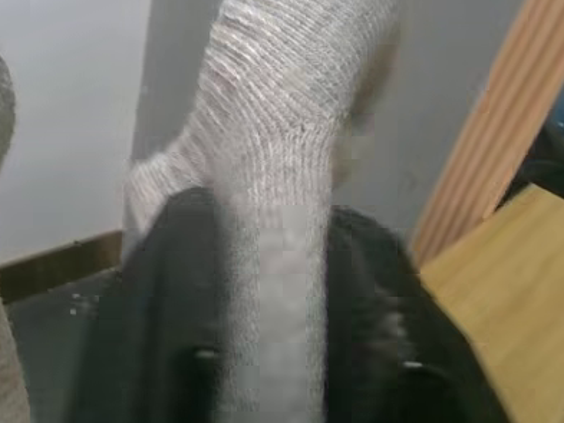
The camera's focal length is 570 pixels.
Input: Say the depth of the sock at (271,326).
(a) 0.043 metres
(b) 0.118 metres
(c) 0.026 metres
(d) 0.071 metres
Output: d
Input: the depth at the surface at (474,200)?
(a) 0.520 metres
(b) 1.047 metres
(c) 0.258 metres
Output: a
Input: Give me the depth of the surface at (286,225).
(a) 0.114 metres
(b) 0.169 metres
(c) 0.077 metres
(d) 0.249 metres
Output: c
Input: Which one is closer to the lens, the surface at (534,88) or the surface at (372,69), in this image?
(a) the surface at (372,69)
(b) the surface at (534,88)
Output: a
